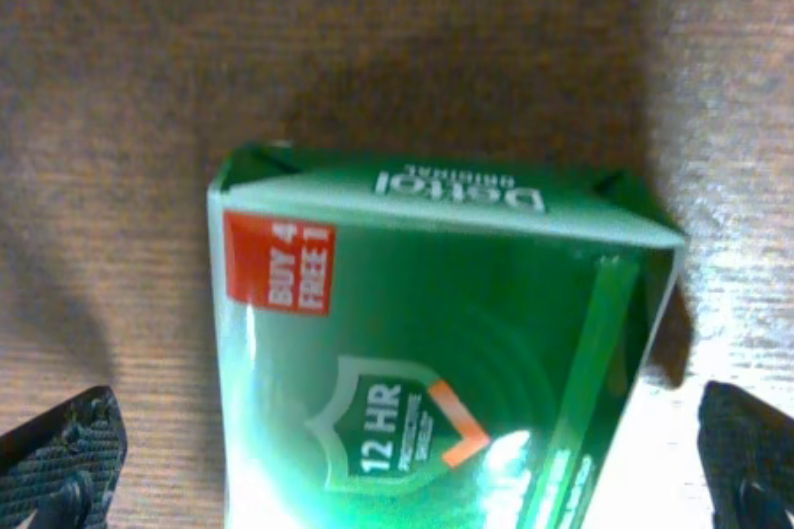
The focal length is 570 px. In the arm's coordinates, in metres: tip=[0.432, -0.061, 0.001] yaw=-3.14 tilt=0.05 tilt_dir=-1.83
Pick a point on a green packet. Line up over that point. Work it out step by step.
Green packet: at (443, 288)
Where the gripper would land: (395, 419)
Offset right in the image ≈ 0.005 m
Offset up in the image ≈ 0.036 m
Image right, in the arm's axes = (cos(yaw), sin(yaw)) = (cos(-3.14), sin(-3.14)) = (-1.000, -0.002)
Image up, in the arm's axes = (-sin(yaw), cos(yaw)) = (0.002, -1.000)
Move = offset right × image right + offset up × image up = 0.005 × (-1.000, -0.002) + 0.036 × (0.002, -1.000) = (-0.005, -0.036) m
Goal = tip + move = (0.432, -0.061) + (-0.005, -0.036) = (0.427, -0.097) m
Distance to move = √((-0.005)² + (-0.036)²) = 0.036 m
Lined up to begin with (within 0.02 m)? 0.036 ≥ 0.02, so no
